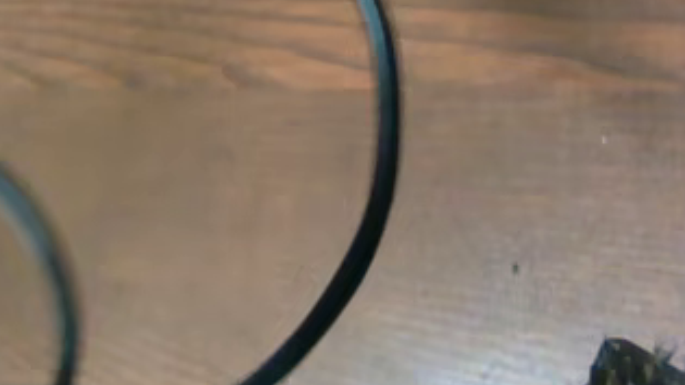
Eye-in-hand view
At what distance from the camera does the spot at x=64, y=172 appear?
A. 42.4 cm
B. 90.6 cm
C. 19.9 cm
A.
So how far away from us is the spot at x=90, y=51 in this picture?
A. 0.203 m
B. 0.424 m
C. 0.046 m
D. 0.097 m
B.
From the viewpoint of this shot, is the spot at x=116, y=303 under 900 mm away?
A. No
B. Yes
B.
